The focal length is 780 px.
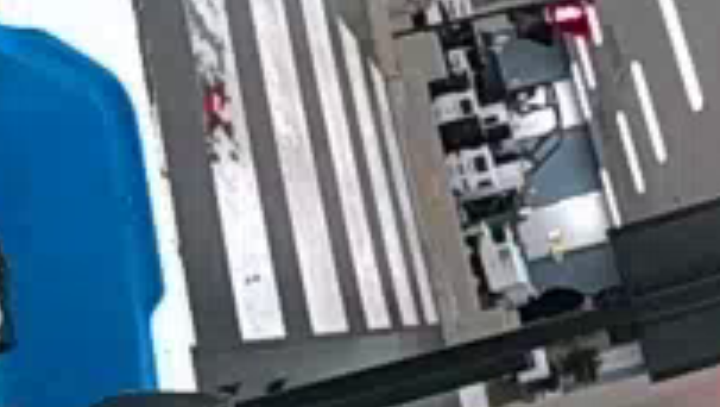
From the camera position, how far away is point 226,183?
9.239ft

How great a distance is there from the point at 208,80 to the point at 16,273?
2566mm

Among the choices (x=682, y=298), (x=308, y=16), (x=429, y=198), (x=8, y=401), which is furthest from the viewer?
(x=429, y=198)

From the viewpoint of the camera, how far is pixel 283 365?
295.0 centimetres

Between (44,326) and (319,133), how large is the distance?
3.803 m

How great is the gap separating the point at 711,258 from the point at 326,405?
0.852 meters

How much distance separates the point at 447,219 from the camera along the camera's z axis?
297.05 inches

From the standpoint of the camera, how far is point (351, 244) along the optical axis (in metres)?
4.289

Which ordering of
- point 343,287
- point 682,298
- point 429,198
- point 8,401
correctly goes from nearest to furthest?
point 8,401 → point 682,298 → point 343,287 → point 429,198

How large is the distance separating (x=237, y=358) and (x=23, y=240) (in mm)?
2236

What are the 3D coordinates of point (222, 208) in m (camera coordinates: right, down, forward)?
(-0.441, 0.014, 2.746)

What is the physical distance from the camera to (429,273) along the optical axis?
6872 mm

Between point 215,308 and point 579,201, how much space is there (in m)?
8.042

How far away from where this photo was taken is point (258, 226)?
3.016m

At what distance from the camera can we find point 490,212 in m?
10.010

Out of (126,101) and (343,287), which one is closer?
(126,101)

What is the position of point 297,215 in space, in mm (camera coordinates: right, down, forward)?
(-254, 51, 3538)

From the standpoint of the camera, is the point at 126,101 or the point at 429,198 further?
the point at 429,198

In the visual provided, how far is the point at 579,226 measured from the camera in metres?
9.812

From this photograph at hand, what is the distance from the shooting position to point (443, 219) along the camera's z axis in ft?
24.676

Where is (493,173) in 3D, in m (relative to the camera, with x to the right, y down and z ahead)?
(1.665, -0.375, 9.449)

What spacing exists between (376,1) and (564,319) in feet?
18.751
